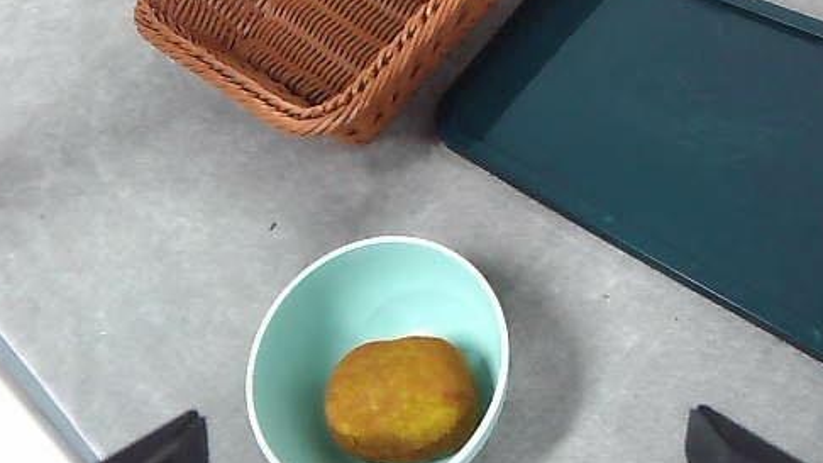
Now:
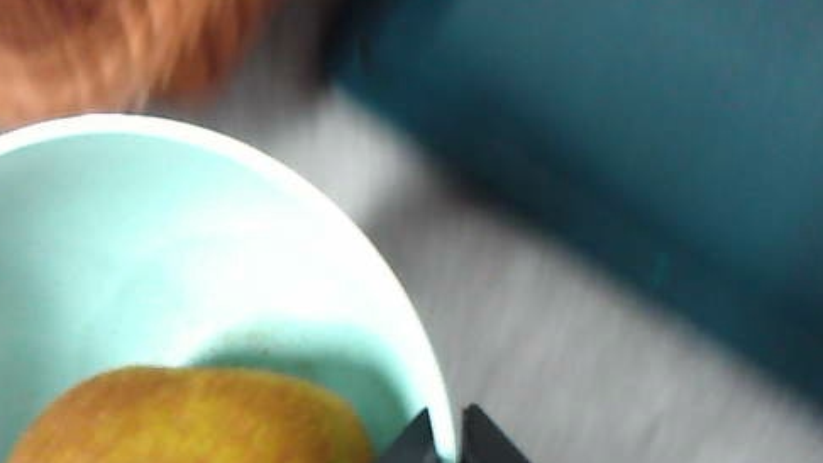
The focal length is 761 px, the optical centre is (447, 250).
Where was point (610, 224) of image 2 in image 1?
[583, 202]
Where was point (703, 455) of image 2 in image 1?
[626, 315]
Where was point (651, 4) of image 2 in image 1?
[610, 100]
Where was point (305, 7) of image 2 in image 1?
[428, 101]
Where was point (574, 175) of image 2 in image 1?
[566, 179]
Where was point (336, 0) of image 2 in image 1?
[445, 97]
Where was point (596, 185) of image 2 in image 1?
[577, 184]
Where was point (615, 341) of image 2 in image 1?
[583, 261]
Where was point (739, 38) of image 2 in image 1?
[654, 115]
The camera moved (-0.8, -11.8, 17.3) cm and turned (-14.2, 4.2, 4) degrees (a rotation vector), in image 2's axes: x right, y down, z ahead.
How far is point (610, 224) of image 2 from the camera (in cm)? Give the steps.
Match in image 1: (583, 202)
Lens distortion: small
With the camera's turn undone = (583, 202) rotated by (14.2, -4.2, -4) degrees = (521, -1)
Disparity in y = -1 - 224 = -225 px
Pixels from centre = -1 - 250 = -251 px
Depth = (focal length * move down - pixels from centre * move ahead) / disparity = (761 * (-11.8) - (-251) * 17.3) / (-225) = (-8979.8 - (-4342.3)) / (-225) = -4637.5 / (-225) = 20.6 cm
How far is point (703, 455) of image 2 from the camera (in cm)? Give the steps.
Match in image 1: (626, 315)
Lens distortion: small
With the camera's turn undone = (626, 315) rotated by (14.2, -4.2, -4) degrees = (567, 115)
Disparity in y = 115 - 455 = -340 px
Pixels from centre = 115 - 250 = -135 px
Depth = (focal length * move down - pixels from centre * move ahead) / disparity = (761 * (-11.8) - (-135) * 17.3) / (-340) = (-8979.8 - (-2335.5)) / (-340) = -6644.3 / (-340) = 19.5 cm
